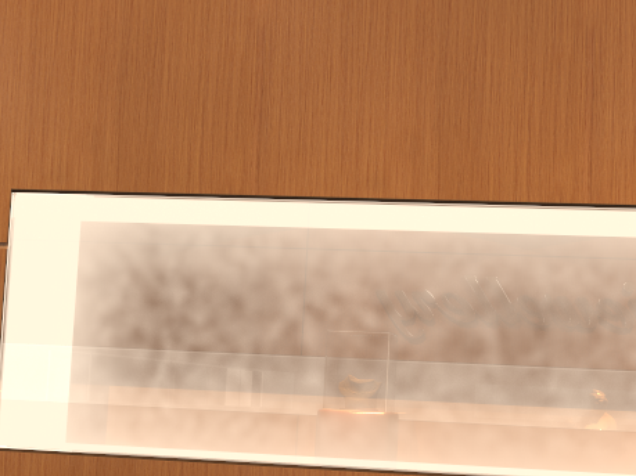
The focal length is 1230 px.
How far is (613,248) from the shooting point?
178 centimetres

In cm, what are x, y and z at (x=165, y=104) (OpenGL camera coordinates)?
(-24, 21, -193)

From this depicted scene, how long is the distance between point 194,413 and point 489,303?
18.7 inches

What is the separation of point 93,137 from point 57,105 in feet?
0.26

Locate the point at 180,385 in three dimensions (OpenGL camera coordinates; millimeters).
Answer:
(-208, -225, -1870)

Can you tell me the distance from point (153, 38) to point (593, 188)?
720mm

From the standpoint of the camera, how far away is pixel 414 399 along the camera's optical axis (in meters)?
1.80

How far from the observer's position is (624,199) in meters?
1.78

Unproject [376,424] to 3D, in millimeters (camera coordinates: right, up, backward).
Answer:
(86, -276, -1807)

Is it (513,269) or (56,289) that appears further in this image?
(56,289)

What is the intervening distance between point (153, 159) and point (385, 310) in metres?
0.43

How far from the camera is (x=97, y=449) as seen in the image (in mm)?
1880

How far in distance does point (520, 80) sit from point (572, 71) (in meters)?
0.08

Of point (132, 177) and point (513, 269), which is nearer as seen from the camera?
point (513, 269)

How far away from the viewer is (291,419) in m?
1.83

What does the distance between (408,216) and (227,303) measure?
304 millimetres

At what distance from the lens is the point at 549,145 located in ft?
5.95

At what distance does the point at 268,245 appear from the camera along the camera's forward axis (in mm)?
1875

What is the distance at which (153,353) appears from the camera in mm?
1885

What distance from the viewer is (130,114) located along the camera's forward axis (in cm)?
194
